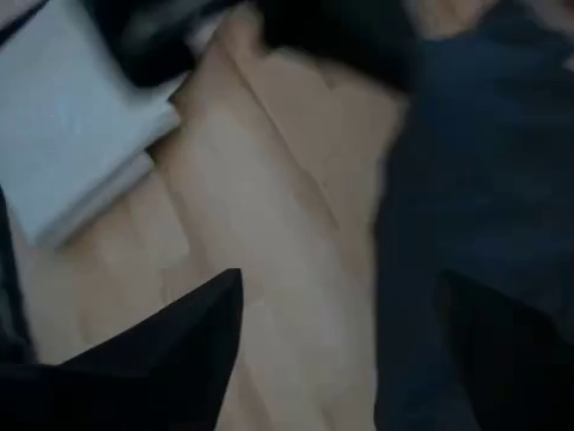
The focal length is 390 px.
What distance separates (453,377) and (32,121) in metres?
0.532

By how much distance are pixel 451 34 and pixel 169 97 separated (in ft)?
1.034

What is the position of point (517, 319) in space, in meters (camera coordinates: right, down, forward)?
(0.044, 0.020, 0.071)

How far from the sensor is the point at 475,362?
8.2 centimetres

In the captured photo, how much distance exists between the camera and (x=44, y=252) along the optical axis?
454mm

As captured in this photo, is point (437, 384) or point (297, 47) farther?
point (437, 384)

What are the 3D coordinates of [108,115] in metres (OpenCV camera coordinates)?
(-0.204, -0.114, 0.448)

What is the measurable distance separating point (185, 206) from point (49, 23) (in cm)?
33.2

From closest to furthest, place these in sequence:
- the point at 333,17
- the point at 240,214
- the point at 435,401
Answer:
the point at 333,17 < the point at 435,401 < the point at 240,214

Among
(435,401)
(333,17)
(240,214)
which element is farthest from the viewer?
(240,214)

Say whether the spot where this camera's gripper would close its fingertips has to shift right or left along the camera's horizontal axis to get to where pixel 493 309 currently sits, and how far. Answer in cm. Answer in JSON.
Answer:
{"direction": "right", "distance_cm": 2.6}

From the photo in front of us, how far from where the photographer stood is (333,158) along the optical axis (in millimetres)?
389

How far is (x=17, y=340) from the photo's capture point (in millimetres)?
408

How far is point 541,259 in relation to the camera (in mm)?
299

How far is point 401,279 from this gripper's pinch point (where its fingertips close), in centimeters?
23.6

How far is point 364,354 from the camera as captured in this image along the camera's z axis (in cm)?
31.8

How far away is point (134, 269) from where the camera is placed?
1.348 feet

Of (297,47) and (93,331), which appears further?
(93,331)

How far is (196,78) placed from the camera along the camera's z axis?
0.480 meters

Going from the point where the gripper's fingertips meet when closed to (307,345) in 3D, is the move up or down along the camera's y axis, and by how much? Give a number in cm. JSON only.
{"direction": "down", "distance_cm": 9.4}

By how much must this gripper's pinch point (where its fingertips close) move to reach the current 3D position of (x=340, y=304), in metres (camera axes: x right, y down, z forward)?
(0.031, 0.060, 0.229)

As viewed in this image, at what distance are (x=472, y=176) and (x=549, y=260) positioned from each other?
0.091 metres

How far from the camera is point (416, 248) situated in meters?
0.330

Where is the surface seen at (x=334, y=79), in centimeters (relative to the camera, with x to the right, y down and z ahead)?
(5.2, -14.9, 42.2)

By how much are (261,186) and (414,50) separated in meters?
0.264

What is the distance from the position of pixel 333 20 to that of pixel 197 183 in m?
0.300
